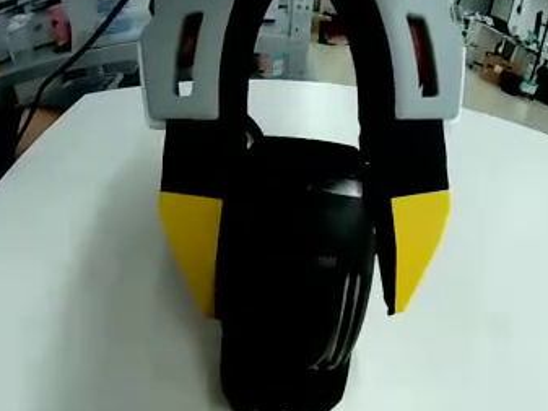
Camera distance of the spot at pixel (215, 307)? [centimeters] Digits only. 11.3
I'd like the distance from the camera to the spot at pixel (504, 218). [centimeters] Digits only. 22.9
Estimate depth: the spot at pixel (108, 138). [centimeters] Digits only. 29.4
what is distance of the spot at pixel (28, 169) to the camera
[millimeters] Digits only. 261
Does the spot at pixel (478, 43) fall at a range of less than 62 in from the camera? No
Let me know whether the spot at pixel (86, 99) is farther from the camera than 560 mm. No
